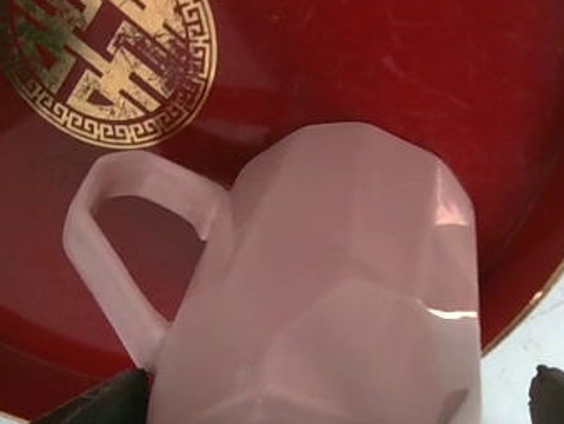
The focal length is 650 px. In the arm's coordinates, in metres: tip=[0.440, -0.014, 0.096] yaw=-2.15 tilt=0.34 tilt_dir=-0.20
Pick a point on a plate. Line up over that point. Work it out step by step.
Plate: pixel (192, 30)
Going straight down, the gripper lands at: (339, 381)
Offset right in the picture: about -0.053 m
Offset up in the picture: about 0.061 m
Picture right, in the arm's axes = (cos(yaw), sin(yaw)) = (cos(-2.15), sin(-2.15)) = (-0.547, -0.837)
Picture up, in the arm's axes = (-sin(yaw), cos(yaw)) = (0.837, -0.547)
Move = offset right * picture right + offset up * picture up = -0.053 * (-0.547, -0.837) + 0.061 * (0.837, -0.547) = (0.080, 0.011) m
Goal = tip + move = (0.440, -0.014) + (0.080, 0.011) = (0.520, -0.003) m
Length of the move = sqrt(0.080^2 + 0.011^2) = 0.081 m
Lined up before moving (within 0.02 m)? 0.081 >= 0.02, so no
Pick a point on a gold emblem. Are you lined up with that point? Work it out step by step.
Gold emblem: pixel (99, 22)
Going straight down, the gripper lands at: (339, 381)
Offset right in the picture: about -0.081 m
Offset up in the picture: about 0.064 m
Picture right, in the arm's axes = (cos(yaw), sin(yaw)) = (cos(-2.15), sin(-2.15)) = (-0.547, -0.837)
Picture up, in the arm's axes = (-sin(yaw), cos(yaw)) = (0.837, -0.547)
Move = offset right * picture right + offset up * picture up = -0.081 * (-0.547, -0.837) + 0.064 * (0.837, -0.547) = (0.098, 0.033) m
Goal = tip + move = (0.440, -0.014) + (0.098, 0.033) = (0.538, 0.019) m
Length of the move = sqrt(0.098^2 + 0.033^2) = 0.103 m
Lined up (within 0.02 m)? 0.103 >= 0.02, so no
